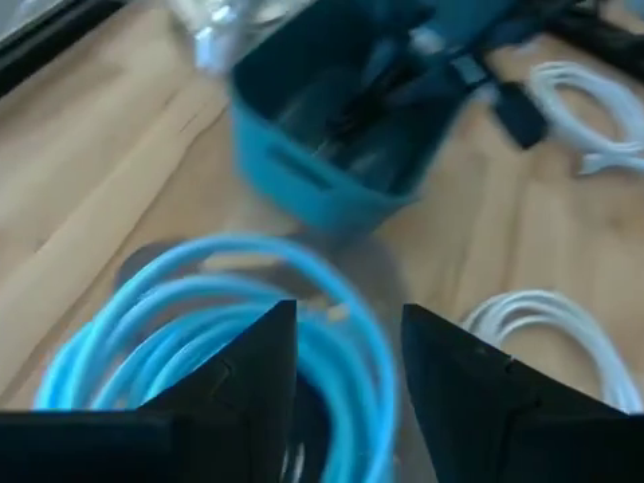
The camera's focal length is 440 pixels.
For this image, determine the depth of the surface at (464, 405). 7.2 cm
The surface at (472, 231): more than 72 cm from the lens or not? No
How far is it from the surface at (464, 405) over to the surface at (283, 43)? 30.8 cm
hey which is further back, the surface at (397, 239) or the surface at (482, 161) The surface at (482, 161)
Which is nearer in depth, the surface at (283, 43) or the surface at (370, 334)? The surface at (370, 334)
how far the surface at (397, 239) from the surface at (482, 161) 13.6 cm
